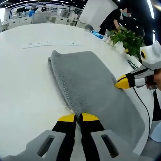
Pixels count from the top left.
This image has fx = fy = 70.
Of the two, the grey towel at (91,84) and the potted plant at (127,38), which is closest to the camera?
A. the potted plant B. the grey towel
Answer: B
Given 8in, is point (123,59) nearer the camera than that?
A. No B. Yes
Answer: A
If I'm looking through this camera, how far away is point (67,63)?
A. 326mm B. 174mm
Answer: B
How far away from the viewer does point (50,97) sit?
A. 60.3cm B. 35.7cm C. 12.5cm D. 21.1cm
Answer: C
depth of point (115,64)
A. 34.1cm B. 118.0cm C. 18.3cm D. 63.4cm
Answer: A
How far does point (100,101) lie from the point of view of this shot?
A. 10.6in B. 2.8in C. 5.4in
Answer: C
